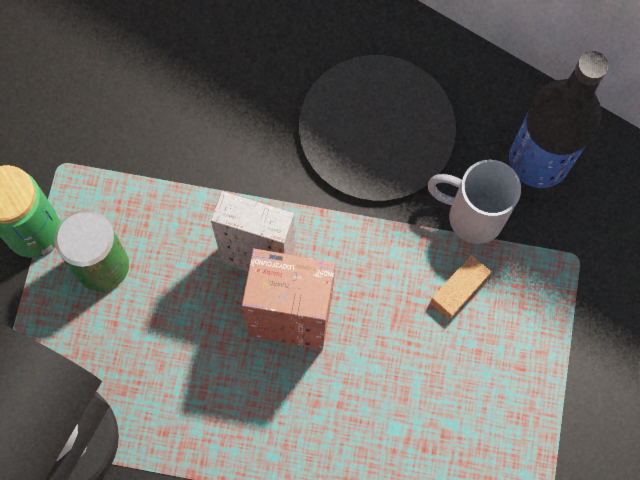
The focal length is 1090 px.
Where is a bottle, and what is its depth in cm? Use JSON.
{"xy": [558, 128], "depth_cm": 118.3}
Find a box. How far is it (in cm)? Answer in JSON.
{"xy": [288, 298], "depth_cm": 116.5}
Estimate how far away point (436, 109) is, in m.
1.394
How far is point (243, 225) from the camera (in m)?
1.177
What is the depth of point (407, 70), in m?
1.407
